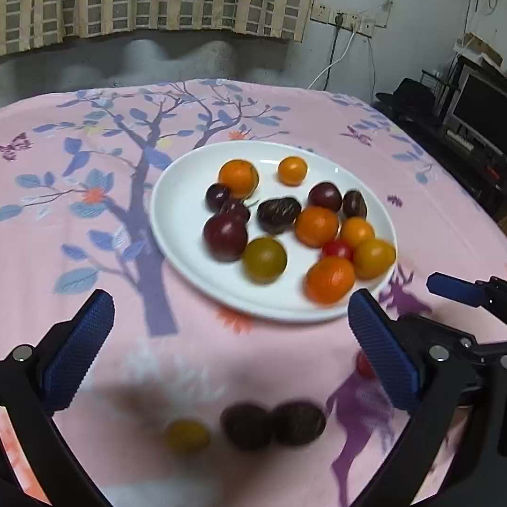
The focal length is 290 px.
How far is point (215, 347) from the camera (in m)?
0.20
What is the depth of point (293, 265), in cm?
26.3
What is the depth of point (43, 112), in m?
0.42
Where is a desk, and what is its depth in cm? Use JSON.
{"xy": [0, 242], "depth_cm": 22.5}
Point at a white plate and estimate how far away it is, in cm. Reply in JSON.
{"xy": [183, 205], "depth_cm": 29.8}
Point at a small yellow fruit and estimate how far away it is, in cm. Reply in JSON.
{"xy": [188, 435], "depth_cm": 13.4}
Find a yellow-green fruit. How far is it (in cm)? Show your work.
Location: (265, 259)
Opposite edges: (264, 236), (264, 284)
Size in the image = 284 - 236 = 48 px
Actual size ≈ 3.9 cm
Distance from the camera = focal length × actual size / size in the image = 290 × 3.9 / 48 = 23.6 cm
